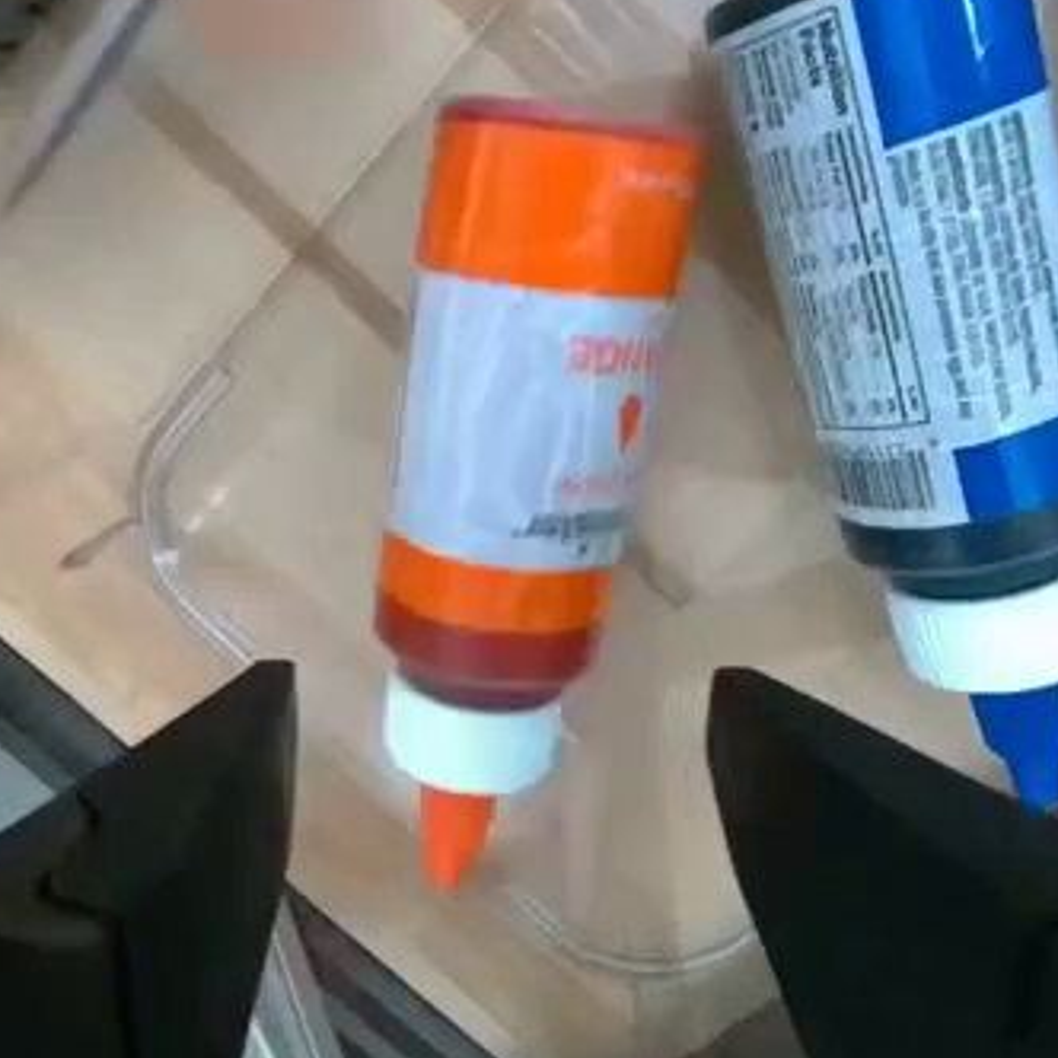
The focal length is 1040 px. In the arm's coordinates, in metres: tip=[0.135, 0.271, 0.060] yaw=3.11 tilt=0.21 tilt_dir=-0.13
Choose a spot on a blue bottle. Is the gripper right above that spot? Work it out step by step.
Blue bottle: at (877, 49)
Where the gripper would land: (533, 609)
Error right in the image ≈ 0.034 m
Error up in the image ≈ 0.066 m
Image right, in the arm's axes = (cos(yaw), sin(yaw)) = (cos(3.11), sin(3.11)) = (-1.000, 0.032)
Image up, in the arm's axes = (-sin(yaw), cos(yaw)) = (-0.032, -1.000)
Move = error right · image right + error up · image up = 0.034 · (-1.000, 0.032) + 0.066 · (-0.032, -1.000) = (-0.036, -0.065) m
Target = tip + move = (0.135, 0.271) + (-0.036, -0.065) = (0.099, 0.206) m
Length of the move = √((-0.036)² + (-0.065)²) = 0.074 m
Lined up (within 0.02 m)? 0.074 ≥ 0.02, so no
